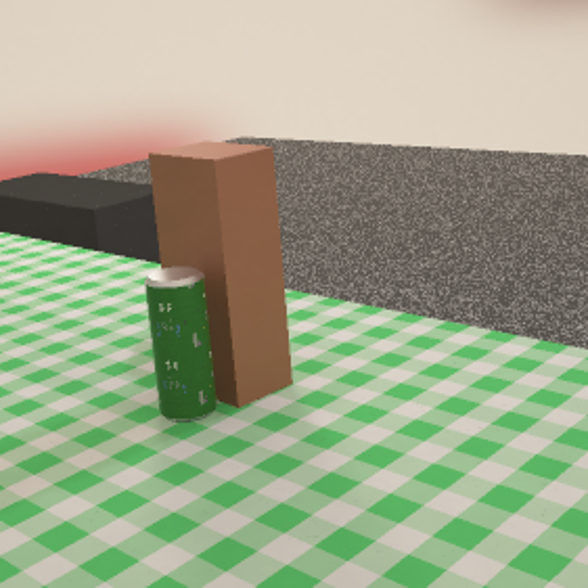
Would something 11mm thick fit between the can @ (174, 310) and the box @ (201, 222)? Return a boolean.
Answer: false
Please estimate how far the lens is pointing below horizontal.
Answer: 18 degrees
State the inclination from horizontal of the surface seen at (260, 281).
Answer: 90 degrees
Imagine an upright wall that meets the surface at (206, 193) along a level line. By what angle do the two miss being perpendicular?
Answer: 90 degrees
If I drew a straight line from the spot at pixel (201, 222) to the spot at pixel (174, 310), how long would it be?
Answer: 85mm
